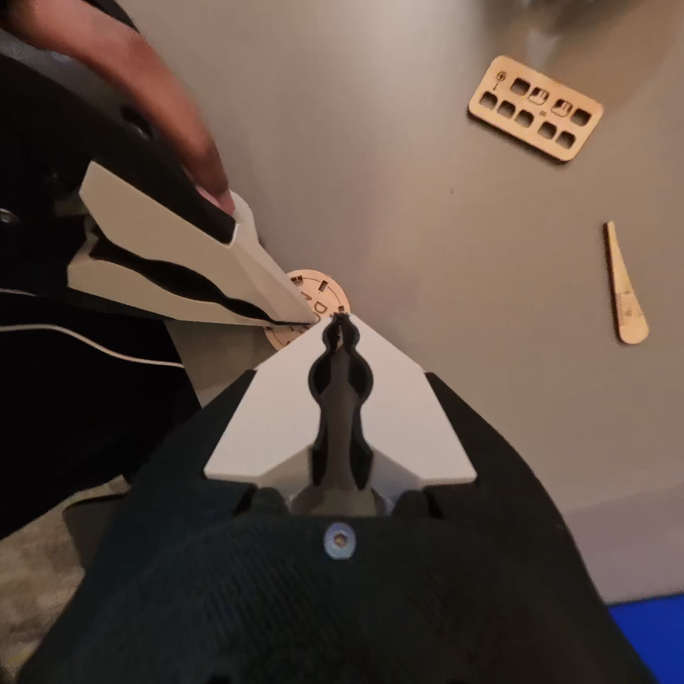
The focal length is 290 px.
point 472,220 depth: 14.5 cm
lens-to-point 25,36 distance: 8.2 cm
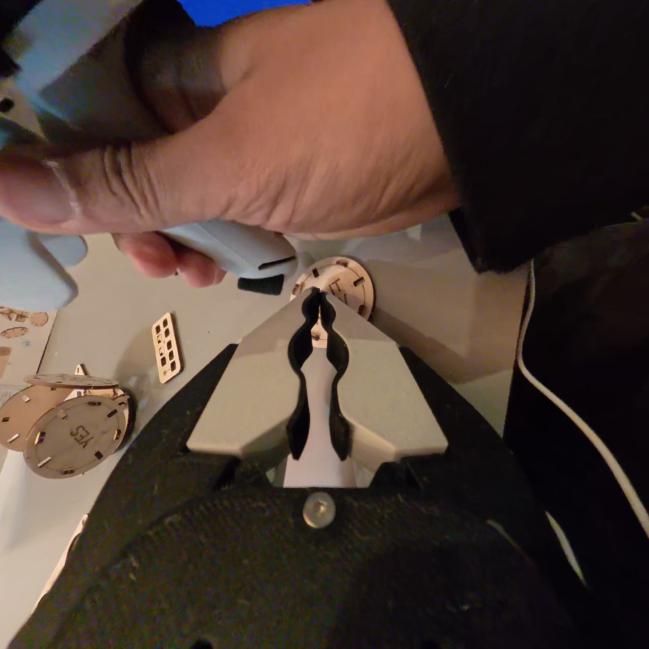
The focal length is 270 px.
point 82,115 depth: 6.4 cm
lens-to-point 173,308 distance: 22.6 cm
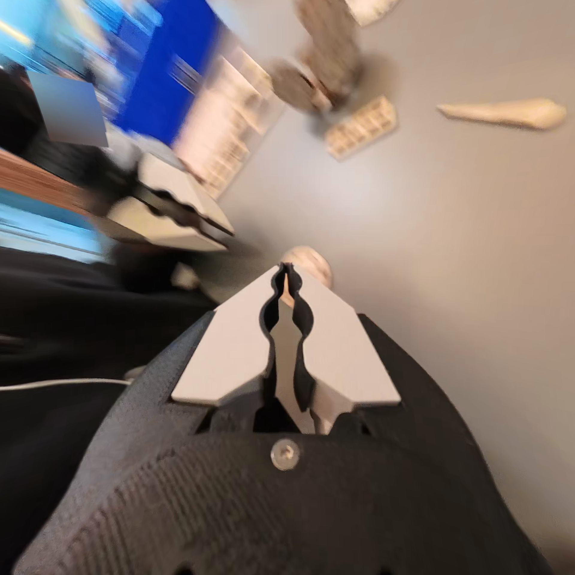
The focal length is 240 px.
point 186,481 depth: 4.6 cm
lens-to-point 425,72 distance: 17.7 cm
